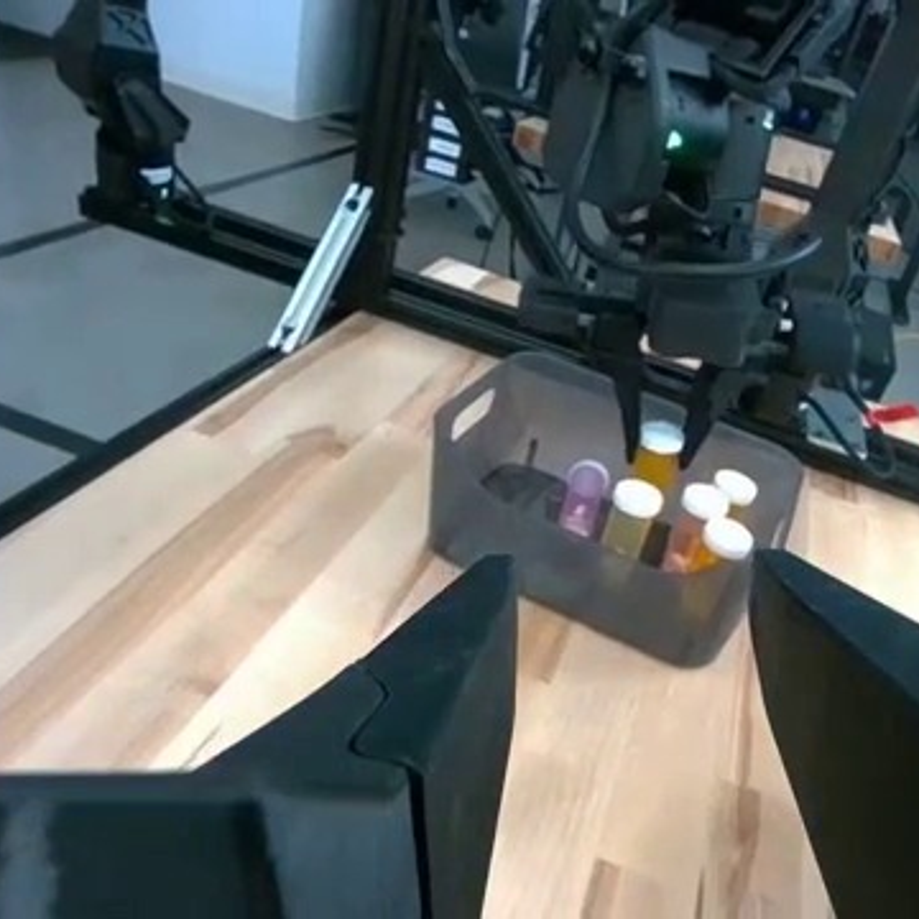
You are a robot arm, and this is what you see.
Compute the distance along the gripper's forward axis from the finger tips to the white cap @ [726, 537]. In cm, please. Digits only.
29.5
Estimate how far the white cap @ [726, 537] sits to the left or right of the gripper tips. In cm, please. Digits only. Count right as positive.
6.8
